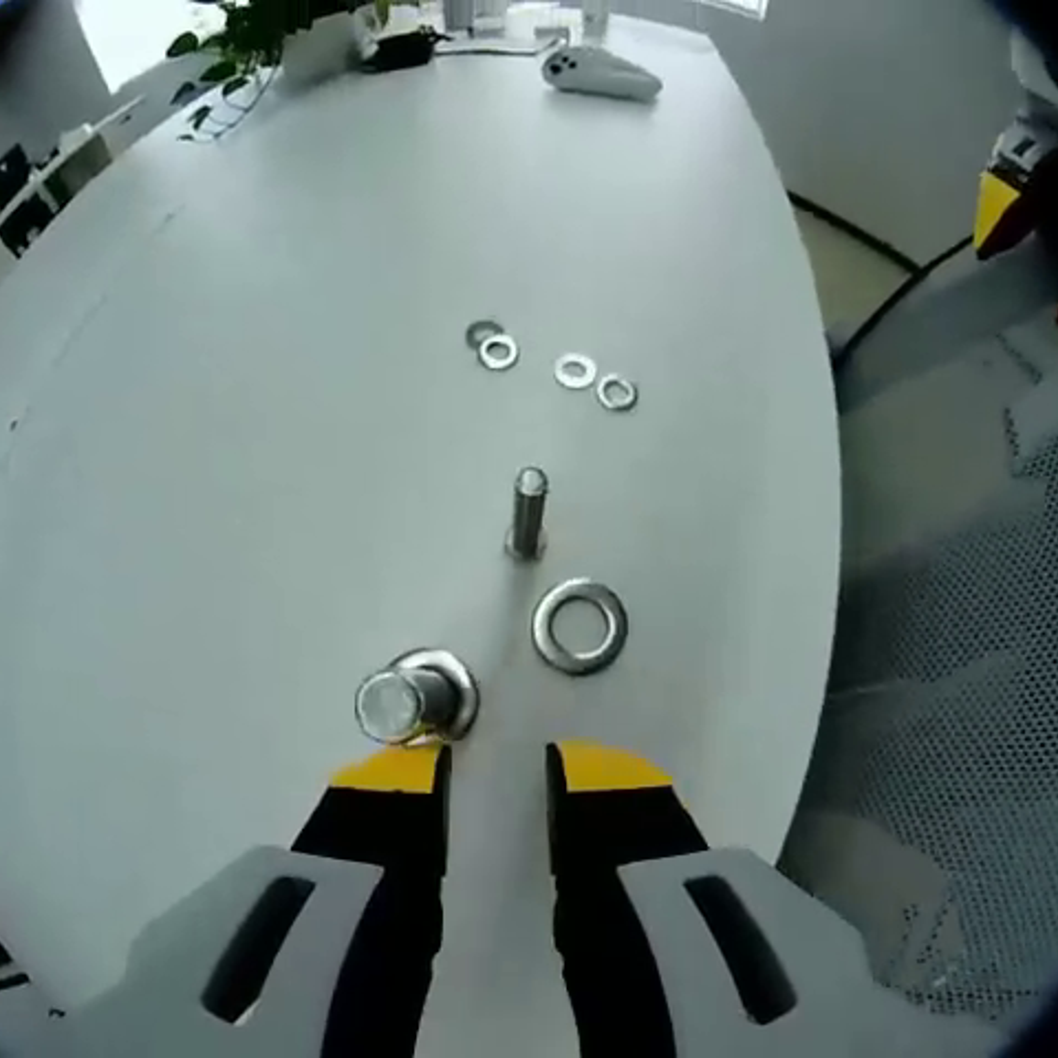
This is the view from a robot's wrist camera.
**What gripper opening do I need for the washer seen at column 580, row 662?**
roughly 1.5 inches

**What distance separates the washer seen at column 580, row 662 from the camera?**
roughly 6.8 inches

